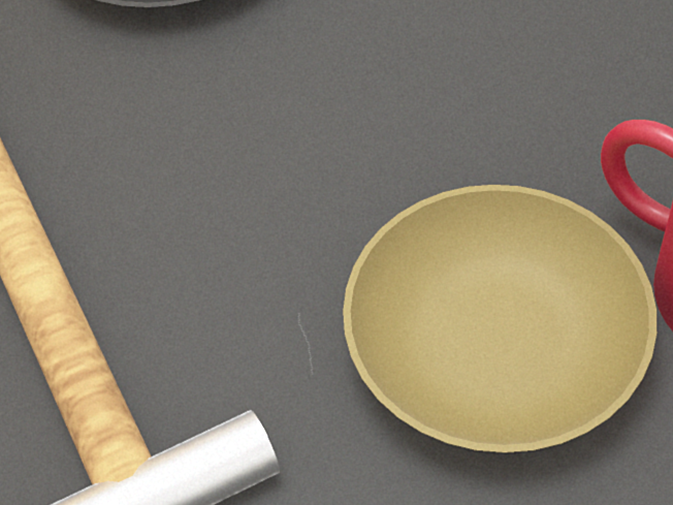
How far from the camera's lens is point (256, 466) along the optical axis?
525mm

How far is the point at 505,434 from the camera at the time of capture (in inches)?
21.10

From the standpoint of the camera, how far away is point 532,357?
1.846 ft

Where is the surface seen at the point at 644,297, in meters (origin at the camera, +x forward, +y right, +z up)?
(0.550, 0.124, -0.018)

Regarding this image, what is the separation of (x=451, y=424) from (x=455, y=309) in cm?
5.9

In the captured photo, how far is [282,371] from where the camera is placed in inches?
22.46

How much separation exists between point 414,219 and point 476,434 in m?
0.099

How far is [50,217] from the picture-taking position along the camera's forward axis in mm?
622

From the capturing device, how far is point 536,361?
56.2cm

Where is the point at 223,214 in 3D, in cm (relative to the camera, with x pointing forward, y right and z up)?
(61.7, -5.1, 1.7)

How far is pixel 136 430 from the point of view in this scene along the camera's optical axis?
54.0 cm

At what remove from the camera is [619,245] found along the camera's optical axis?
0.564 m

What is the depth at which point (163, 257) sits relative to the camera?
606 millimetres

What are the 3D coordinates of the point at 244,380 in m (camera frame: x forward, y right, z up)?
(0.569, -0.038, -0.053)
